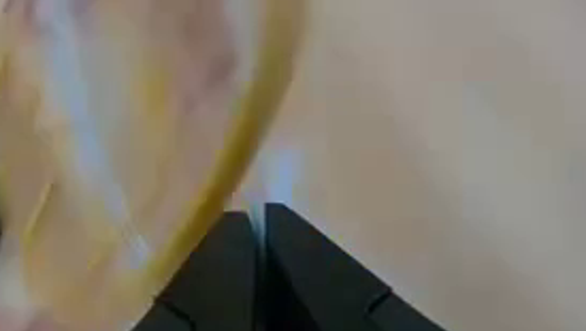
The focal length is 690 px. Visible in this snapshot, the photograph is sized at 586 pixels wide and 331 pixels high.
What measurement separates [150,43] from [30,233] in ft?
0.32

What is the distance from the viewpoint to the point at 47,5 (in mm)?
301

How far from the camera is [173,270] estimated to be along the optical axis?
0.27 metres

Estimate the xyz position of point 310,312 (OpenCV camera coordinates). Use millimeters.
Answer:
(1, 15, 73)

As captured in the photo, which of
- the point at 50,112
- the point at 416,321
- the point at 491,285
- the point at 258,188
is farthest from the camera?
the point at 50,112

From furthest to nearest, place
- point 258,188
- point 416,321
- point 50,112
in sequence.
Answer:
point 50,112
point 258,188
point 416,321

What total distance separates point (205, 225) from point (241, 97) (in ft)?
0.17

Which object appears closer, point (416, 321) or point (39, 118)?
point (416, 321)

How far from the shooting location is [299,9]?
10.66 inches

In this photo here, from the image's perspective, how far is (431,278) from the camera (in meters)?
0.25

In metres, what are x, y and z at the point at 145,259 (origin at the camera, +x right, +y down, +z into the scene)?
(-0.059, 0.037, 0.273)

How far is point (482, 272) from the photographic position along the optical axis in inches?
9.53

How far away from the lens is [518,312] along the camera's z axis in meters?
0.24

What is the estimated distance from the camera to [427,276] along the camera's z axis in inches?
9.70

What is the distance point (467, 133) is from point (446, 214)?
0.03 meters

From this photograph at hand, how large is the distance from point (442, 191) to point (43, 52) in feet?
0.59

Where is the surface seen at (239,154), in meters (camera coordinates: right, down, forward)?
(-0.021, -0.004, 0.269)

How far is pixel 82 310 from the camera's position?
0.28 metres

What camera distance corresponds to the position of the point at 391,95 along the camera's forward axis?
25.8 cm

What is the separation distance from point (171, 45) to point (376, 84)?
8.6 cm

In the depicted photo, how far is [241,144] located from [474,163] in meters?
0.08

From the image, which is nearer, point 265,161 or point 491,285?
point 491,285
